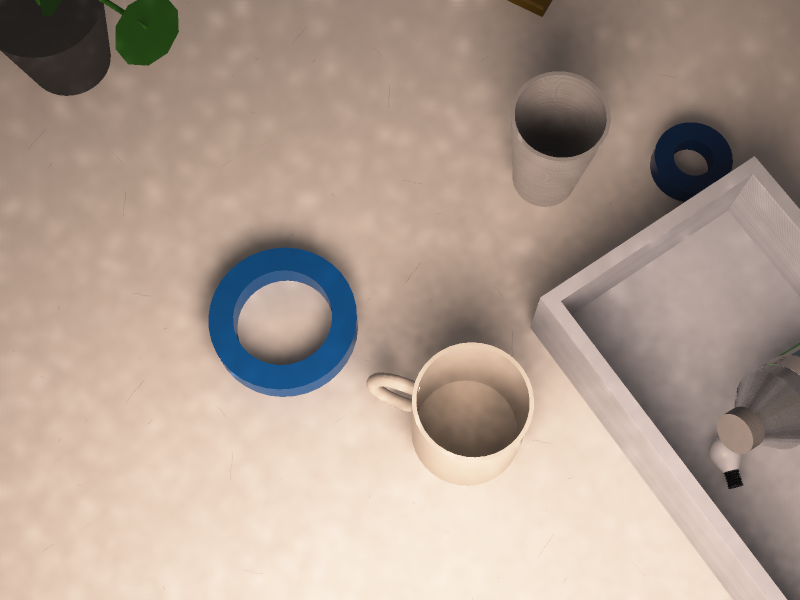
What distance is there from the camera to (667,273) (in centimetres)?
93.2

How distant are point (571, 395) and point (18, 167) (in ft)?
1.597

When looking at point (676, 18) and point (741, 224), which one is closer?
point (741, 224)

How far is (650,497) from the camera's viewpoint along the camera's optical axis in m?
0.879

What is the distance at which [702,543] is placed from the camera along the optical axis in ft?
2.763

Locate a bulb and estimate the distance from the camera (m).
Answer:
(726, 462), 0.864 m

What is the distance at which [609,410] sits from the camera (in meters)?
0.858

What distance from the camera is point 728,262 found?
0.934 metres

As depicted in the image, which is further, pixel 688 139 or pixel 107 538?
pixel 688 139

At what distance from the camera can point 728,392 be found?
90.1 cm

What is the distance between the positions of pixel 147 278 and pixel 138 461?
14.7 cm

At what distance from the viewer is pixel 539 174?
0.882m

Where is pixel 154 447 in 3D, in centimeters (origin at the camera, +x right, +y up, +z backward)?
(-18.7, -11.2, -89.3)

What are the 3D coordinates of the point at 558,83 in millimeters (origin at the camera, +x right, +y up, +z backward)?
(119, 162, -877)

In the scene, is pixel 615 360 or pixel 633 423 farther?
pixel 615 360

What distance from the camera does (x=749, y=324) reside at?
91.8 centimetres

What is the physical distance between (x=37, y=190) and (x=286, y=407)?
27.7 centimetres

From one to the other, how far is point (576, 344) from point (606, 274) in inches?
2.53
